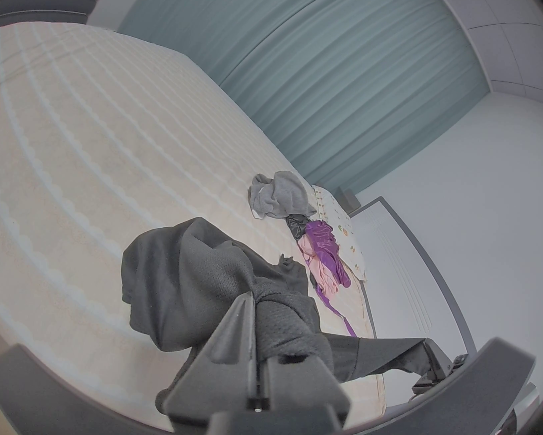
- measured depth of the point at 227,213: 393 millimeters
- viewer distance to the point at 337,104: 1274 millimeters
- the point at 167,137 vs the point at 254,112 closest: The point at 167,137
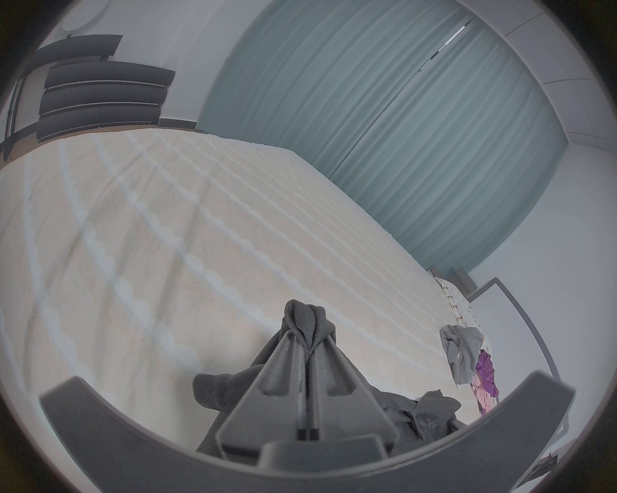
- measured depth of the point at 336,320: 235 millimeters
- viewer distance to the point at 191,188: 232 millimeters
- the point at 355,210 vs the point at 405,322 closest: The point at 405,322
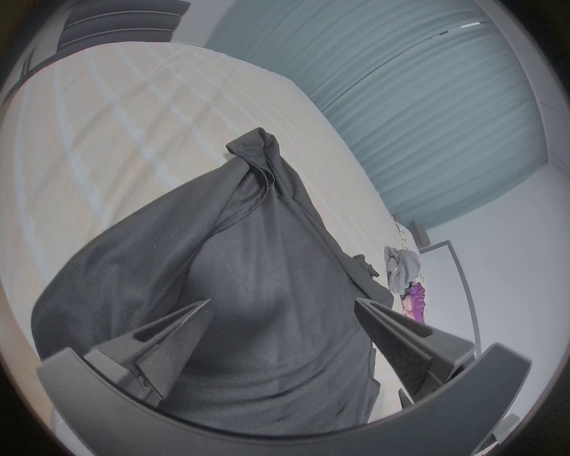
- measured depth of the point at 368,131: 1114 millimeters
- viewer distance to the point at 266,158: 229 millimeters
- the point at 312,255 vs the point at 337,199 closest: The point at 312,255
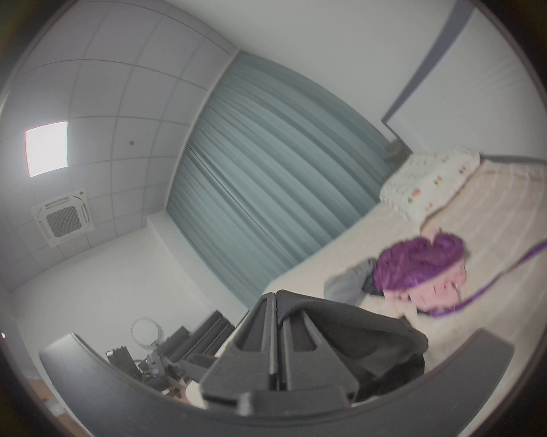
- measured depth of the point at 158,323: 1790 millimeters
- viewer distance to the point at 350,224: 1452 millimeters
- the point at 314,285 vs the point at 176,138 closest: The point at 314,285
